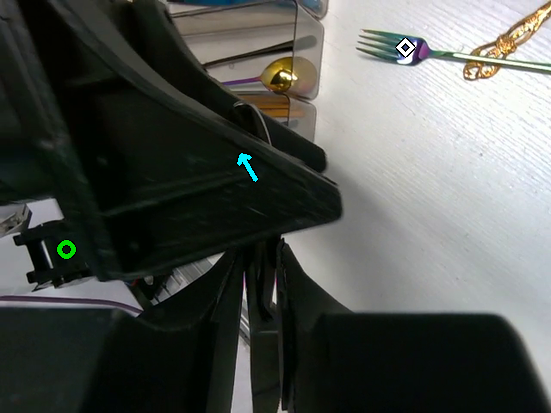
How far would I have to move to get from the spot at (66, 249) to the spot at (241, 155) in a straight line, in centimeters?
39.5
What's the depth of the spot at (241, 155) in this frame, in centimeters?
11.1
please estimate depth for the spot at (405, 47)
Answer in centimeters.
29.8
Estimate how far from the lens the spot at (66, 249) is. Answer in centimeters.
41.2
